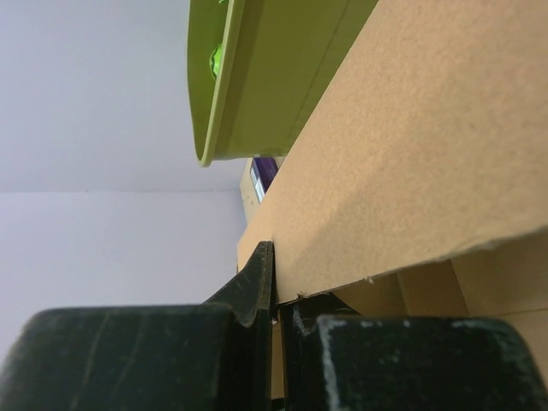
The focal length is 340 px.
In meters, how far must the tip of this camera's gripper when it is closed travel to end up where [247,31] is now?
0.239

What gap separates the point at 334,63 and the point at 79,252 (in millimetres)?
689

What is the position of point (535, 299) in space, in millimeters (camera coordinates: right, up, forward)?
(166, -58, 216)

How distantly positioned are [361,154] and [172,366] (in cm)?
6.4

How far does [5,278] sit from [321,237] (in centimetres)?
83.6

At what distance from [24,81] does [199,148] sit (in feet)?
1.102

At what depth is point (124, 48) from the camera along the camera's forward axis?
55.3 centimetres

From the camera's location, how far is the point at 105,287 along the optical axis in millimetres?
729

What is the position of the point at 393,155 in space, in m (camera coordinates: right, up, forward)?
(0.023, 0.011, 0.068)

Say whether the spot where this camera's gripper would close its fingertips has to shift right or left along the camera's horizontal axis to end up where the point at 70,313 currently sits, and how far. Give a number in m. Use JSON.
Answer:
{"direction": "left", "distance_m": 0.020}

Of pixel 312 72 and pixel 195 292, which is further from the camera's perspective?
pixel 195 292

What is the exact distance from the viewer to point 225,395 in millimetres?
43

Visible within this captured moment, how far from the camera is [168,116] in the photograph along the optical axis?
27.21 inches

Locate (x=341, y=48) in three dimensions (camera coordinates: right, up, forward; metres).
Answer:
(0.064, 0.172, 0.355)

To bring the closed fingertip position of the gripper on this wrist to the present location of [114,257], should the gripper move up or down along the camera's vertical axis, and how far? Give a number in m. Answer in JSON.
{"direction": "down", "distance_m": 0.089}

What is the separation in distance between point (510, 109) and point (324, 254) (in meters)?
0.053

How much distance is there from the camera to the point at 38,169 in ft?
2.383

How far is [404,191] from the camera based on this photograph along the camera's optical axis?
0.063m

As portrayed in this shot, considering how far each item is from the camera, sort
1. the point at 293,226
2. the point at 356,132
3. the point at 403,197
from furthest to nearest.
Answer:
the point at 293,226 > the point at 356,132 > the point at 403,197

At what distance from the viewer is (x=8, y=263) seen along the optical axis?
0.698 m

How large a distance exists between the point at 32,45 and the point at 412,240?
663 millimetres

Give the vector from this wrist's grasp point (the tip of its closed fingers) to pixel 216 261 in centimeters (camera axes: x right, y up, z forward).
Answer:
(-15.8, -10.8, 68.5)

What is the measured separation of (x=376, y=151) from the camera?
74mm

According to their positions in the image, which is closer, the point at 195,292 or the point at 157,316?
the point at 157,316

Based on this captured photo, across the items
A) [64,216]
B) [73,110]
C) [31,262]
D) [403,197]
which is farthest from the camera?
[64,216]

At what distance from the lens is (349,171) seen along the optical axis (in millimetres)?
84

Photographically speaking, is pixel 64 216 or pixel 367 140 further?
pixel 64 216
